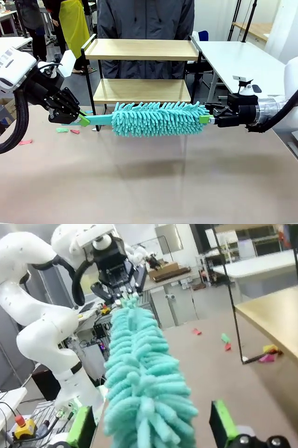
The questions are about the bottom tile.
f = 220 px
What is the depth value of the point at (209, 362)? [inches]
23.9 inches
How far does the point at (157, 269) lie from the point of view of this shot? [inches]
91.8 inches
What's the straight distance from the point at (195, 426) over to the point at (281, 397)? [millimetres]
192 millimetres
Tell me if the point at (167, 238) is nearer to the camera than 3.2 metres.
no
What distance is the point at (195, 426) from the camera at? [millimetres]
413 millimetres
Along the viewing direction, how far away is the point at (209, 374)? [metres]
0.557 metres
